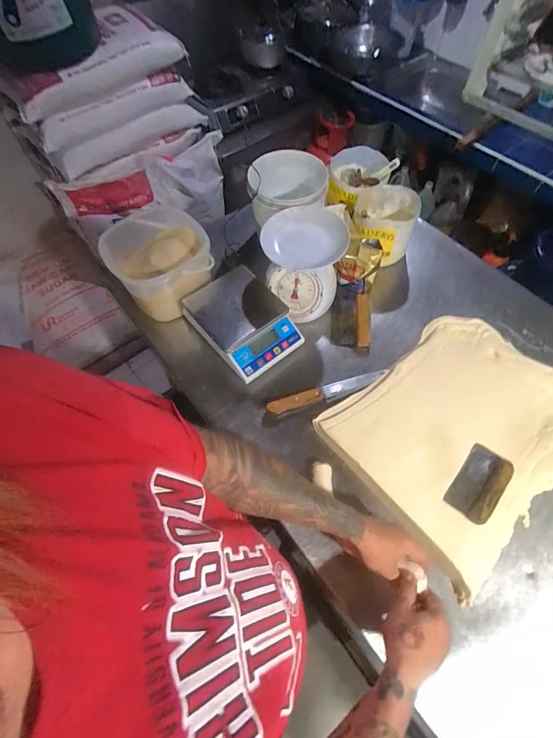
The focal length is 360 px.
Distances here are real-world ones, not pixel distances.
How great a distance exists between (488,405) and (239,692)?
0.68m

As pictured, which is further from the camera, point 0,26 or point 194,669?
point 0,26

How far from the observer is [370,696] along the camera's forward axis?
1.343ft

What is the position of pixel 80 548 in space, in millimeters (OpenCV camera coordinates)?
(-117, 108, 214)

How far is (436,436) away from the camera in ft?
2.33

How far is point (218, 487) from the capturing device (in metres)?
0.46

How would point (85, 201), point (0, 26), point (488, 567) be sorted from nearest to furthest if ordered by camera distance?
1. point (488, 567)
2. point (0, 26)
3. point (85, 201)

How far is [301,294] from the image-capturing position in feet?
2.82

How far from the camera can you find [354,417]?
0.75m

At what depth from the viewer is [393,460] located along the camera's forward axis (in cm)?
69.9

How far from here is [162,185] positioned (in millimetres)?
1596

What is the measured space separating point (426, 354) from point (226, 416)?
1.557 feet

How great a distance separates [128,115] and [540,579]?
2024 millimetres

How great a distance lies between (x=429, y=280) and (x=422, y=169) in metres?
1.42

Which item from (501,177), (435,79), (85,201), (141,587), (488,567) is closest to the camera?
(141,587)

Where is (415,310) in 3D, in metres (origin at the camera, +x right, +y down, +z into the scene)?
(0.348, -0.147, 0.890)

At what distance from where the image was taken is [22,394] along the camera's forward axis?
0.837 ft

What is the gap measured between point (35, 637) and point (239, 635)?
0.22m

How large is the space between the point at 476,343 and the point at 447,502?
0.39m

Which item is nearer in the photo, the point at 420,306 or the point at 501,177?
the point at 420,306

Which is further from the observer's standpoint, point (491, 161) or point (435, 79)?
point (435, 79)

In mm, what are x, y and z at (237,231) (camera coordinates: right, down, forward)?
(-113, -396, 1024)

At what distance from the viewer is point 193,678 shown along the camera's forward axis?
263 mm
